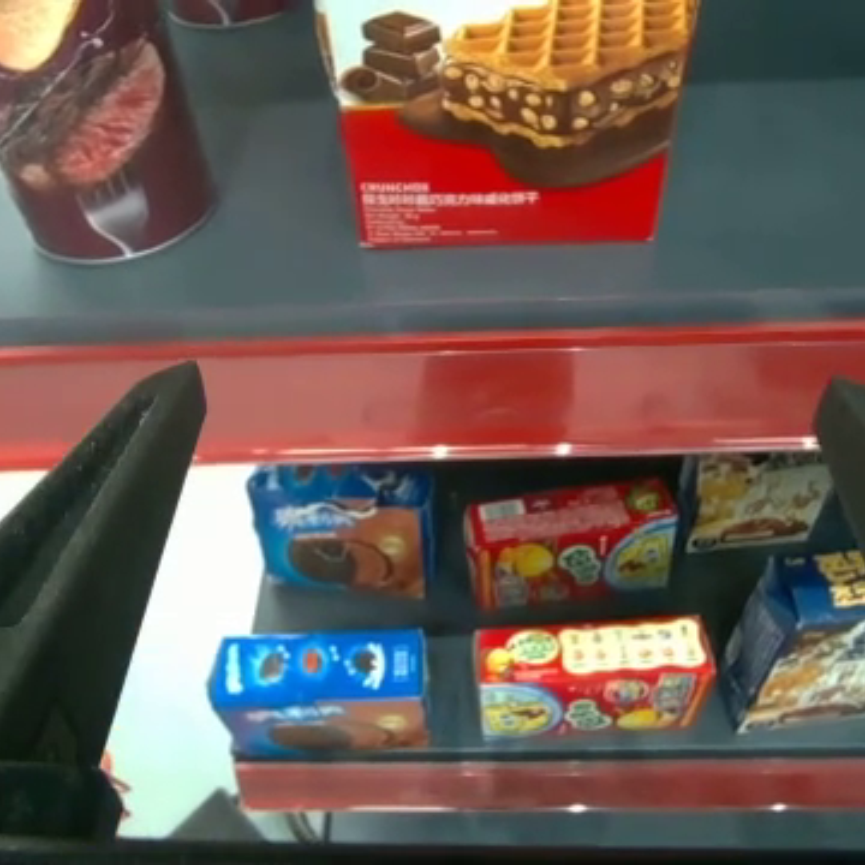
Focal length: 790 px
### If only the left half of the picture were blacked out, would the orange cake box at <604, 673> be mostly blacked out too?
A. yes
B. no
B. no

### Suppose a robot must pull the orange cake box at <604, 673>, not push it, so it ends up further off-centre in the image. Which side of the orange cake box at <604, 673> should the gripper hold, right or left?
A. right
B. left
A. right

